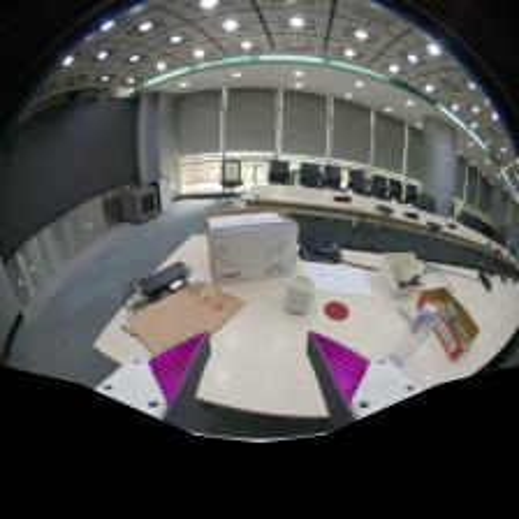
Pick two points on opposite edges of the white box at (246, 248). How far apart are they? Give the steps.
True span ≈ 30.5 cm
Endpoints: (209, 252), (294, 243)
Span in the image = √((294 - 209)² + (252 - 243)²) = 85 px
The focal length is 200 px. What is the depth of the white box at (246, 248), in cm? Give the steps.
Depth = focal length × true span / span in the image = 200 × 30.5 / 85 = 71.8 cm
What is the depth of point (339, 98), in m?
3.81
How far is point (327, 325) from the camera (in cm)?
58.5
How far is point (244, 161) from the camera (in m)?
4.86
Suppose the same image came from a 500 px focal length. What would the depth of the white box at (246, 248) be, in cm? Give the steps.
Depth = focal length × true span / span in the image = 500 × 30.5 / 85 = 179.4 cm
